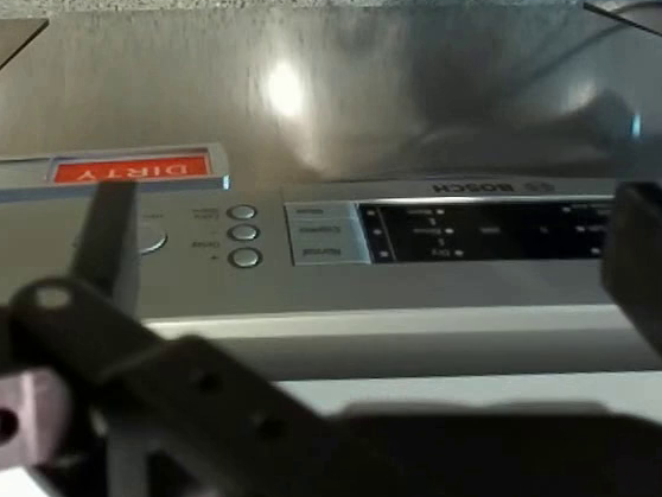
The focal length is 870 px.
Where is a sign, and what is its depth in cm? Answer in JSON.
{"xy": [184, 164], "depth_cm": 44.3}
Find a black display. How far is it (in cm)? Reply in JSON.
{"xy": [421, 229], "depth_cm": 34.8}
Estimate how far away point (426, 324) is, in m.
0.30
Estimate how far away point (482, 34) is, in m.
0.83
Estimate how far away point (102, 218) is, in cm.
14.1
